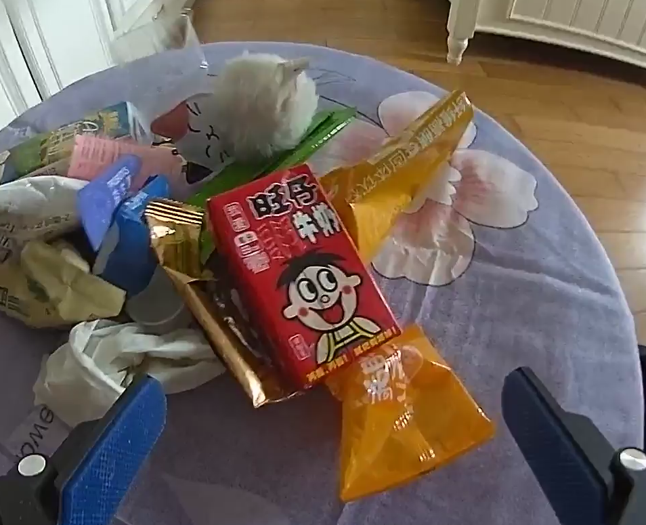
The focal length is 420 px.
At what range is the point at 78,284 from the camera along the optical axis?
0.516 feet

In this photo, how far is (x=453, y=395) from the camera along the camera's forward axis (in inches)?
6.45

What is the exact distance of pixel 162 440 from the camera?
17.4cm

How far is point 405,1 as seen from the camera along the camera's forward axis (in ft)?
5.83

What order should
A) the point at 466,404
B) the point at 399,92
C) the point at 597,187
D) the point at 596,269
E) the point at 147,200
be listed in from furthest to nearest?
1. the point at 597,187
2. the point at 399,92
3. the point at 596,269
4. the point at 147,200
5. the point at 466,404

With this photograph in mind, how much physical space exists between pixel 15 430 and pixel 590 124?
65.50 inches

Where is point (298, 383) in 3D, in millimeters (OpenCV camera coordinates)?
(-9, 45, 153)

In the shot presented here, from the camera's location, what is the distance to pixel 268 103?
0.723 ft

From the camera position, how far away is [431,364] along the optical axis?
6.72 inches

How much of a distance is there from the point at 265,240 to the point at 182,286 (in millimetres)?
41

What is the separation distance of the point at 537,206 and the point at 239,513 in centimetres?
24.3

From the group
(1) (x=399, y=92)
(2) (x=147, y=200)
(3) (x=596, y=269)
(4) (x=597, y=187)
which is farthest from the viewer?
(4) (x=597, y=187)

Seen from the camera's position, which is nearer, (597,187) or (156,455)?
(156,455)

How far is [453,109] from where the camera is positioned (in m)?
0.21

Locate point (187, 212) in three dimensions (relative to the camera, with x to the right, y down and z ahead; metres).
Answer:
(-0.068, -0.025, 0.200)

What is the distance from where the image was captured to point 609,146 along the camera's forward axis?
1158 mm

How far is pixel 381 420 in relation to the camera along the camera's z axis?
0.499ft

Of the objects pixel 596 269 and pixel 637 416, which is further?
pixel 596 269

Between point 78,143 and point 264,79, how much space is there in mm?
117

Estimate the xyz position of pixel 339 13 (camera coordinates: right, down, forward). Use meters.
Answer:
(0.069, -1.128, 1.652)

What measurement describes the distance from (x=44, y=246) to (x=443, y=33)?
182.6 centimetres

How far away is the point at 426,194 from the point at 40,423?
0.26 metres
